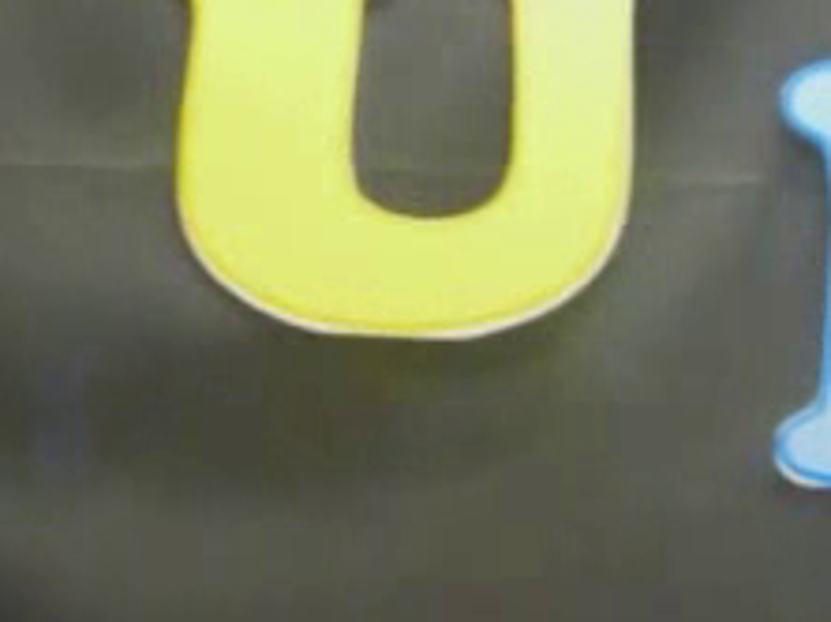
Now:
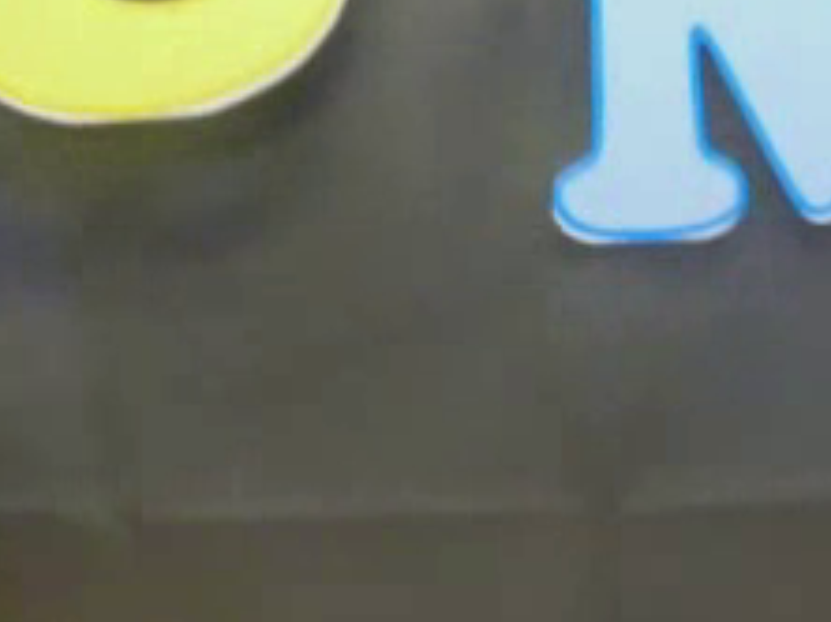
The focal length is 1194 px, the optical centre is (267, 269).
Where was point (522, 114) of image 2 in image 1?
[753, 356]
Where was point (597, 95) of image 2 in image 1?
[828, 347]
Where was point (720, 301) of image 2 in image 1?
out of view
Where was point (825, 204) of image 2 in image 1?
out of view
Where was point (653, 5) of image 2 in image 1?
out of view
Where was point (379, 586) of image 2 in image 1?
out of view
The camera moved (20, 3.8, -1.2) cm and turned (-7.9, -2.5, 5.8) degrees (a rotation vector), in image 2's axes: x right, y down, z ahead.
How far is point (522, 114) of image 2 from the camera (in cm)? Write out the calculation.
In image 1: (753, 356)
Lens distortion: too large to triangulate
Depth by eye ≈ 74.8 cm
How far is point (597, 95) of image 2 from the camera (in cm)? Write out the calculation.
In image 1: (828, 347)
Lens distortion: too large to triangulate
Depth by eye ≈ 73.4 cm
